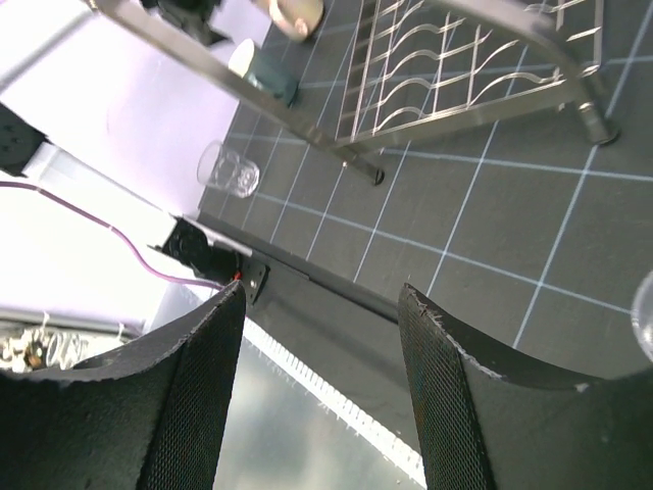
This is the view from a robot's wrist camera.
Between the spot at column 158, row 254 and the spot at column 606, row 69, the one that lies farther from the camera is the spot at column 158, row 254.
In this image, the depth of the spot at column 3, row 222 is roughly 73.5 cm.
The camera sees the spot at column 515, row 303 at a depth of 36.9 cm.
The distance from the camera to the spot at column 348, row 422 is 45.9 cm.
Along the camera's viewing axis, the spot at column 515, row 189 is 39.8 cm out.
